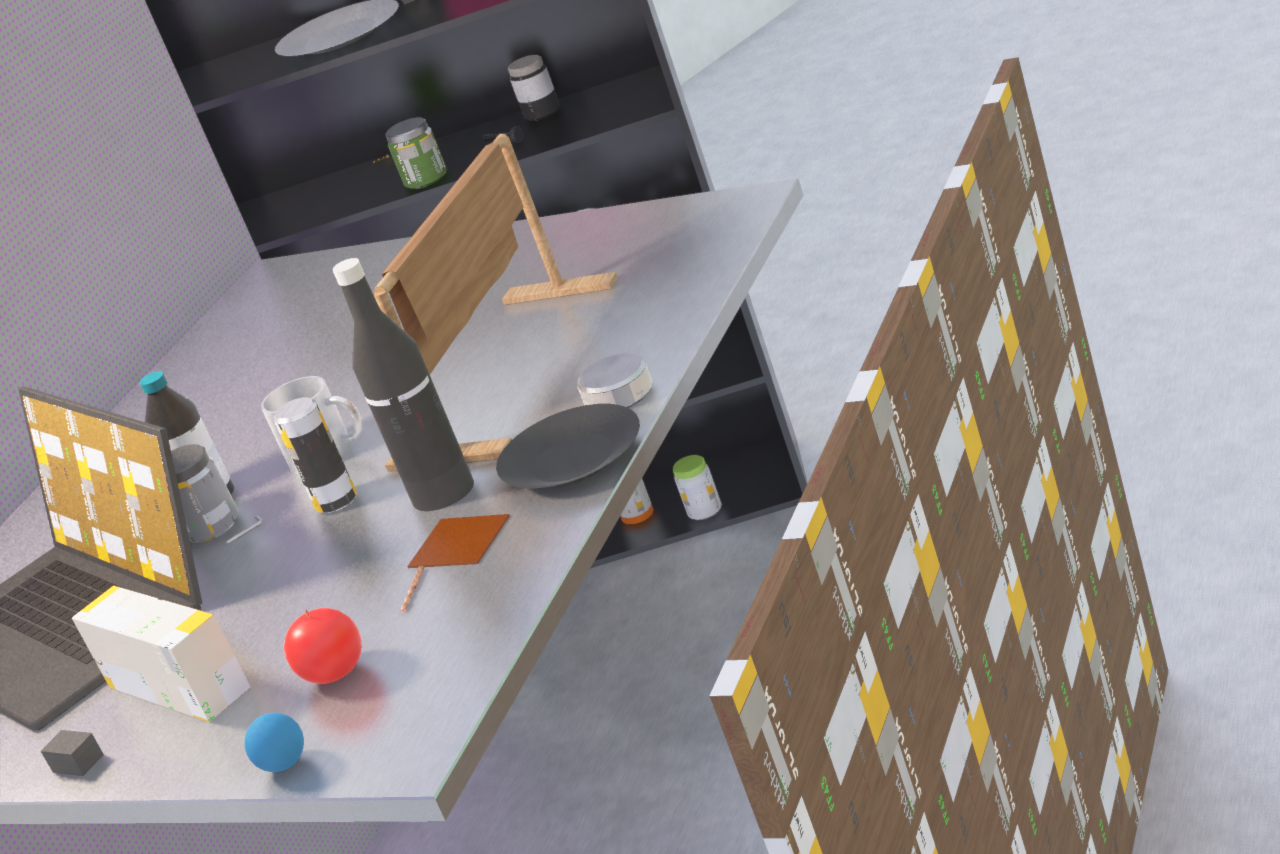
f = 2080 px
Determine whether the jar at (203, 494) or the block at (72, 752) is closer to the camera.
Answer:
Pretty sure it's the block.
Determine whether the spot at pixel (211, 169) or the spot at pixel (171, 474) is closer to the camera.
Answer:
Pretty sure it's the spot at pixel (171, 474).
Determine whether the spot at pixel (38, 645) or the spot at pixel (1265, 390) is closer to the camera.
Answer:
Pretty sure it's the spot at pixel (38, 645).
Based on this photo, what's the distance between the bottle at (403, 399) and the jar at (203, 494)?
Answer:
~0.32m
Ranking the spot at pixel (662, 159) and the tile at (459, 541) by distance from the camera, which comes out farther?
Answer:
The spot at pixel (662, 159).
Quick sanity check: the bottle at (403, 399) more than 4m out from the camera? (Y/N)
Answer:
N
